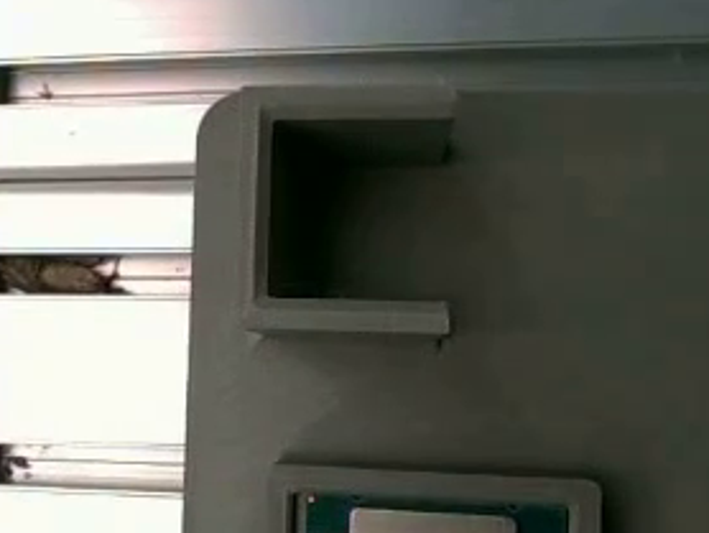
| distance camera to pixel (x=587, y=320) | 18.8cm |
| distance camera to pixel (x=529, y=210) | 19.1cm |
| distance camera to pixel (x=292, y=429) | 19.0cm |
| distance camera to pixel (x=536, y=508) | 17.6cm |
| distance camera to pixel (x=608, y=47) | 19.8cm |
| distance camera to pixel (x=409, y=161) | 18.9cm |
